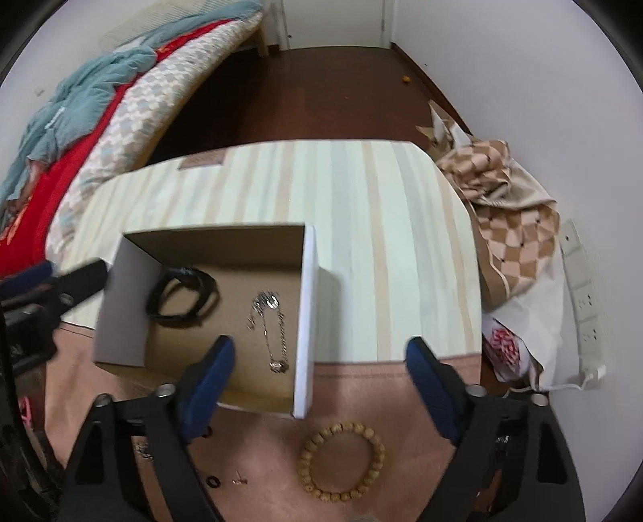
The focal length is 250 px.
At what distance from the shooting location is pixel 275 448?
166mm

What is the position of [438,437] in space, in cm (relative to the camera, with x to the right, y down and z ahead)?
(10.2, 14.2, 16.0)

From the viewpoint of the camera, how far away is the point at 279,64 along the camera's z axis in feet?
4.225

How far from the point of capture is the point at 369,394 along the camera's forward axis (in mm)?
180

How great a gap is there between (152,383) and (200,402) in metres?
0.113

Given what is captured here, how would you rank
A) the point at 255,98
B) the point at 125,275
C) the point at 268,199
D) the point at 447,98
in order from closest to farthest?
the point at 125,275
the point at 268,199
the point at 447,98
the point at 255,98

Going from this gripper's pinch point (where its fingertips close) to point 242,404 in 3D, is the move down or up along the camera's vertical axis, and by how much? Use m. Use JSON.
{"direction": "down", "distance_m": 0.044}

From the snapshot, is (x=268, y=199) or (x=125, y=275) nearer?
(x=125, y=275)

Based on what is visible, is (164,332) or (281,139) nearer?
(164,332)

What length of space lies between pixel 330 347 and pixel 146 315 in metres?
0.185

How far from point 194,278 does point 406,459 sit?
0.240 meters

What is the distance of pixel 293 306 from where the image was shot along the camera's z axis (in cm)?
20.9

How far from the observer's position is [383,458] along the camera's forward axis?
0.156m

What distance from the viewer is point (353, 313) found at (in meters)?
0.206

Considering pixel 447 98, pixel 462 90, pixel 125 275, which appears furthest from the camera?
pixel 447 98

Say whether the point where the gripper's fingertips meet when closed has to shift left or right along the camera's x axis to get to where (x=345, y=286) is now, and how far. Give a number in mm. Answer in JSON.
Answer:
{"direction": "right", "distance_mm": 21}

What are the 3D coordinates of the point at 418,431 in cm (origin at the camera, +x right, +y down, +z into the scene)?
(8.2, 13.2, 16.5)

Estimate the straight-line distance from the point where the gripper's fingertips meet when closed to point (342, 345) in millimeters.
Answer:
73

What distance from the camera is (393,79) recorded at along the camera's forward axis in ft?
3.708

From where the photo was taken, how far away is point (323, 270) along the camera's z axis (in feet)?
0.726

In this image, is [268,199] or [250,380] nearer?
[250,380]

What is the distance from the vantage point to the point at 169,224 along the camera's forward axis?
251mm

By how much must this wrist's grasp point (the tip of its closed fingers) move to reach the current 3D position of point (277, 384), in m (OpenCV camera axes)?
(-0.036, 0.055, 0.057)

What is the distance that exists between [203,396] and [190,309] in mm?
144

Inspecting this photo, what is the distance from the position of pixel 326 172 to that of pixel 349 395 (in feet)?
0.745

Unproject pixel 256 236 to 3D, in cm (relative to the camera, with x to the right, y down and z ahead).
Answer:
(-4.5, -2.6, 17.3)

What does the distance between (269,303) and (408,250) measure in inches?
5.40
